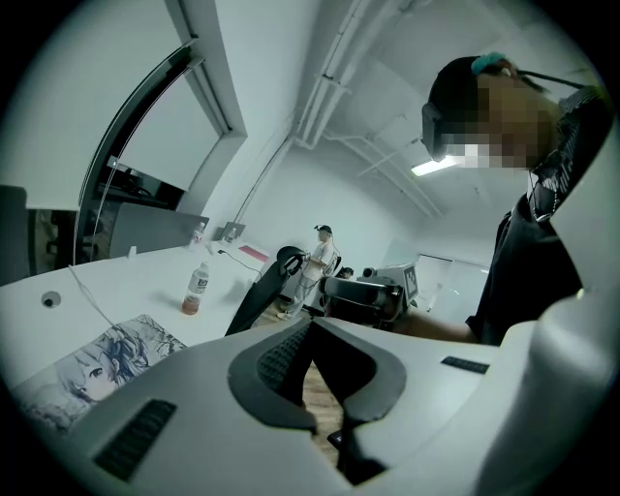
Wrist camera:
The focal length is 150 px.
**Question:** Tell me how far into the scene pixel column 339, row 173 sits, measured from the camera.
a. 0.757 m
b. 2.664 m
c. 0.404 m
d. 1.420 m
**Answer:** b

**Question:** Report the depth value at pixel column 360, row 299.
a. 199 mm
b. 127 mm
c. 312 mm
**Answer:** a

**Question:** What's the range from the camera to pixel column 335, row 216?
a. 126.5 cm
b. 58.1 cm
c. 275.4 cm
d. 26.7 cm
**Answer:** c

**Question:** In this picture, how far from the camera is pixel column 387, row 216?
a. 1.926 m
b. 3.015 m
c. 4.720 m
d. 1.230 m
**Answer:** b

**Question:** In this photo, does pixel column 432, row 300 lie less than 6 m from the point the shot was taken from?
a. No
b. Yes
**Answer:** b

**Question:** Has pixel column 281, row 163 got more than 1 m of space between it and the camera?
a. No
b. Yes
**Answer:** b

